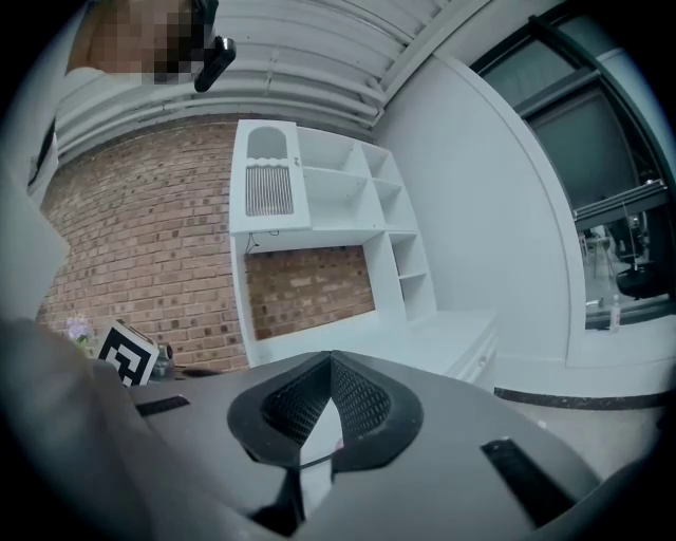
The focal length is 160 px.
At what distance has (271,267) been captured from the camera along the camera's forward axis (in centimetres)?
81.3

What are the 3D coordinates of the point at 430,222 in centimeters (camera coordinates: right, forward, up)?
(66.9, 102.0, 35.3)

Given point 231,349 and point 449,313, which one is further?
point 449,313

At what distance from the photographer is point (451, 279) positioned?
0.93 meters

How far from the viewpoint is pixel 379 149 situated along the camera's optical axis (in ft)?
3.00

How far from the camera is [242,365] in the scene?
0.67m

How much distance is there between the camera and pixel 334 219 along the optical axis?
926mm

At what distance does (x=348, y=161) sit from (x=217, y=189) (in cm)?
82.3

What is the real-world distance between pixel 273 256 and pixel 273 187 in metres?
0.37

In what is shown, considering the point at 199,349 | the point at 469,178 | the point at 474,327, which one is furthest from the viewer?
the point at 469,178

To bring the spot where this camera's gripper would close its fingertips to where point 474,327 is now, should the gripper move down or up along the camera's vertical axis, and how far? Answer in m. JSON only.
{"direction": "down", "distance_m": 0.165}

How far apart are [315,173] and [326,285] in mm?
601

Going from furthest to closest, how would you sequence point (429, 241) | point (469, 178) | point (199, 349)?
point (429, 241), point (469, 178), point (199, 349)

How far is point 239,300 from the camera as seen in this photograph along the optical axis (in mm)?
473

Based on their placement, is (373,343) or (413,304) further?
(413,304)

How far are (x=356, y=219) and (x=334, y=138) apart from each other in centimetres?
51.2

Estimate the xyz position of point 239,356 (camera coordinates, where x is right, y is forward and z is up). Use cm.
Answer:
(-48.5, 66.8, -42.2)

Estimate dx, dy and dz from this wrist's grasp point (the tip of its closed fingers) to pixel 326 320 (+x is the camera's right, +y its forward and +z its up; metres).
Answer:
(-0.049, 0.783, -0.227)

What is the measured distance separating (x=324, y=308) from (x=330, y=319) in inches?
2.94

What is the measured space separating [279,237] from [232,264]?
0.21 meters

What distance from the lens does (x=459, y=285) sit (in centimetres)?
88.5

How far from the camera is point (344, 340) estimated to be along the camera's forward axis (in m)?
0.75

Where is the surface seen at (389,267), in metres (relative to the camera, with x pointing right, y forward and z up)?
(0.269, 0.795, 0.020)

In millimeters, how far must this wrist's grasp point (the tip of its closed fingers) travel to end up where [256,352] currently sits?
643

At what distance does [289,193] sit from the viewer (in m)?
0.59

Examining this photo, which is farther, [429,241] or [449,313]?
[429,241]

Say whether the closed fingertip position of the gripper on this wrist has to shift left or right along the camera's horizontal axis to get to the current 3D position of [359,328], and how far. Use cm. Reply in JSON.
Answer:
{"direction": "right", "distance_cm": 13.6}
